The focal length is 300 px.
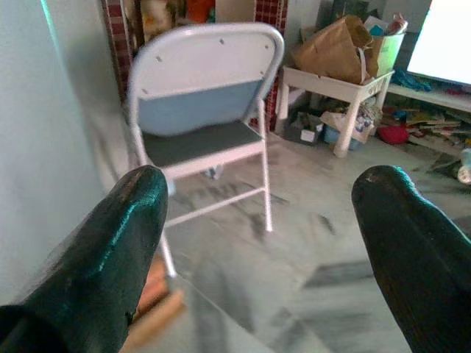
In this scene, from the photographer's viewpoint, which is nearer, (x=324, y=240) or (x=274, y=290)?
(x=274, y=290)

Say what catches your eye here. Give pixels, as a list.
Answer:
- brown paper bag (335, 48)
- small white table (338, 83)

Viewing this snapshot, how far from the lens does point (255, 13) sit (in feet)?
4.90

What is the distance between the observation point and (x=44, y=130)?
51.5 cm

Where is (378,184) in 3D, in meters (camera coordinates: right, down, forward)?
(0.043, 0.003, 0.089)

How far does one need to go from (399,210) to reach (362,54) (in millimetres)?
1442

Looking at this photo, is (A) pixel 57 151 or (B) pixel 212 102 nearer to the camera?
(A) pixel 57 151

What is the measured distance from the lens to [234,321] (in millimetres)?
832

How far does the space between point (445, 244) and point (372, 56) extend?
1.54 meters

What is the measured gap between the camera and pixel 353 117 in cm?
143.2

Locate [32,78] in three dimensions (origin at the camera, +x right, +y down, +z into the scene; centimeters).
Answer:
(-32.4, -15.4, 47.4)

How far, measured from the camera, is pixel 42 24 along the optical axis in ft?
1.51

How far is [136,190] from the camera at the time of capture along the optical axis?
8.1cm

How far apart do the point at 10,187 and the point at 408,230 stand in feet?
1.98

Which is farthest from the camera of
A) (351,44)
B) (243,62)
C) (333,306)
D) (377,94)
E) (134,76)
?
(377,94)

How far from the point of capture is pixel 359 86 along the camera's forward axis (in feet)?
4.45

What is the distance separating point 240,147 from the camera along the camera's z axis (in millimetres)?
888

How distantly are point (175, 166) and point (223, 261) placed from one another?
38.2 cm
